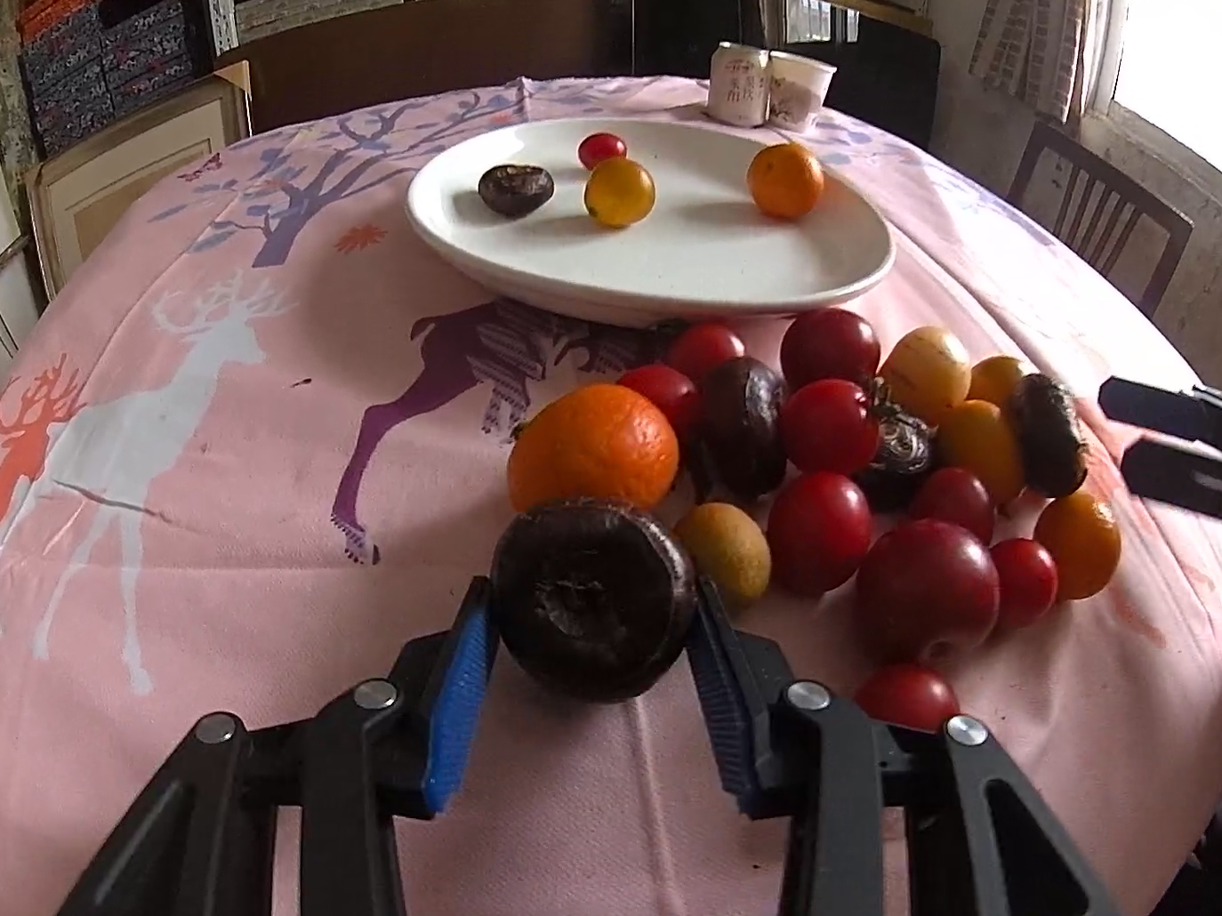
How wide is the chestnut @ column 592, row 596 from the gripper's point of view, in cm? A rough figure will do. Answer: Maybe 4 cm.
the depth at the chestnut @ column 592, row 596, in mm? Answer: About 105 mm.
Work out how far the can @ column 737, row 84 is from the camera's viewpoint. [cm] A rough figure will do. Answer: It's 45 cm away.
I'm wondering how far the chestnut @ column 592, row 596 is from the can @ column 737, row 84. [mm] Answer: I'd say 558 mm.
